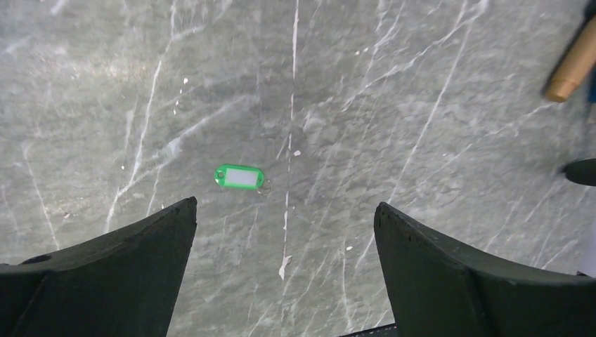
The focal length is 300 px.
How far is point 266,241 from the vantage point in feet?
1.10

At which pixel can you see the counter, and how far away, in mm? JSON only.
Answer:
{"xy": [436, 98], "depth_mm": 365}

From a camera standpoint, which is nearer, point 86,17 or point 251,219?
point 86,17

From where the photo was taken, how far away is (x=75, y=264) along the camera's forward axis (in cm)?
7.1

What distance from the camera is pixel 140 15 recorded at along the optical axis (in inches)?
9.65

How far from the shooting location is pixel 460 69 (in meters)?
0.36

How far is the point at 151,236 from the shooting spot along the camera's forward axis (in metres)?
0.10

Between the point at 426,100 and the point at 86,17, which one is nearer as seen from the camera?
the point at 86,17

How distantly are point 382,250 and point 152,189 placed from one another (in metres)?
0.23

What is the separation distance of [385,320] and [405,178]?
0.700ft

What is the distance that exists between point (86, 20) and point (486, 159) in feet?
1.56

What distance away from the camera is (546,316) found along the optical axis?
0.05 meters

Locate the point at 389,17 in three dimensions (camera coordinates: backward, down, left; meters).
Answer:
(-0.318, -0.161, -0.098)

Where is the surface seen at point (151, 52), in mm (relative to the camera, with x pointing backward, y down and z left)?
(-254, -100, 123)

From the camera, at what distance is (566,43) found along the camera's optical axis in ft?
1.36

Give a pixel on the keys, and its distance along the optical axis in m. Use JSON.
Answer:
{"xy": [238, 175], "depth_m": 0.304}

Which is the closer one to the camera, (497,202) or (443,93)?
(443,93)

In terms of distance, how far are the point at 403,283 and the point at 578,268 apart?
70.6 centimetres

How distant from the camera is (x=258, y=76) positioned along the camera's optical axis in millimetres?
289
